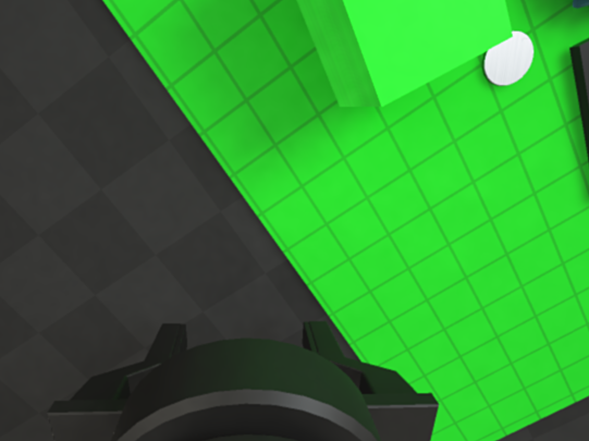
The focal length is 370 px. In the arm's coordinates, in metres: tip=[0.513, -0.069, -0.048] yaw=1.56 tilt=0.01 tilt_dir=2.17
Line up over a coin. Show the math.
Coin: at (508, 60)
Spot straight below the gripper: (244, 306)
Gap right in the picture ≈ 0.111 m
Gap up in the picture ≈ 0.115 m
Picture right, in the arm's axes = (cos(yaw), sin(yaw)) = (cos(1.56), sin(1.56)) = (0.011, 1.000)
Picture up, in the arm's axes = (-sin(yaw), cos(yaw)) = (-1.000, 0.011)
Move = gap right × picture right + gap up × picture up = 0.111 × (0.011, 1.000) + 0.115 × (-1.000, 0.011) = (-0.114, 0.112) m
New position = tip + move = (0.513, -0.069) + (-0.114, 0.112) = (0.399, 0.043) m
Length of the move = √((-0.114)² + 0.112²) = 0.160 m
Lined up before the move (within 0.02 m)? 0.160 ≥ 0.02, so no
